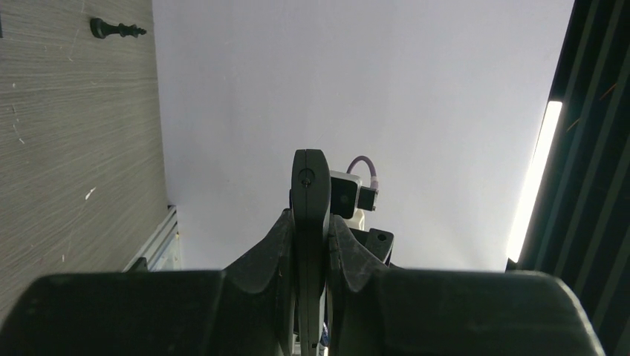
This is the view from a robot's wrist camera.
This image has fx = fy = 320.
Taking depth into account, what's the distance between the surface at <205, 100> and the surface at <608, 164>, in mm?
2179 mm.

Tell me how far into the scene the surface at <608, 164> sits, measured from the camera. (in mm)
1781 mm.

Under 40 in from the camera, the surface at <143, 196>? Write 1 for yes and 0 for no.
1

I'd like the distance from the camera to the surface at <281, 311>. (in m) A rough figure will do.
0.08 m.

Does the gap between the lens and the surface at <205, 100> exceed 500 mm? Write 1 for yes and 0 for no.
1

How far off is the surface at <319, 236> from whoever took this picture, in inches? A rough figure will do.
4 in.

